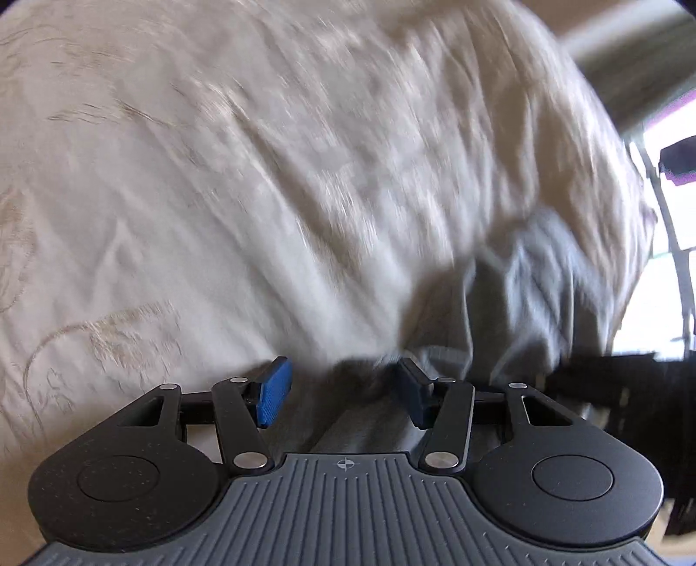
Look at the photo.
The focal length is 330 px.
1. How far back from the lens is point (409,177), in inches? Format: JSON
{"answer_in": 7.6}
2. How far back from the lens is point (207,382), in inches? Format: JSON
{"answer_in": 4.6}
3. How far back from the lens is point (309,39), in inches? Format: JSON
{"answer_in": 7.0}
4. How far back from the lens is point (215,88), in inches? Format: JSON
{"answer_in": 5.6}
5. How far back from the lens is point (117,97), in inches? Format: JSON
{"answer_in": 4.4}
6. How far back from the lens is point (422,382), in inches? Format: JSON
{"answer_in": 4.2}
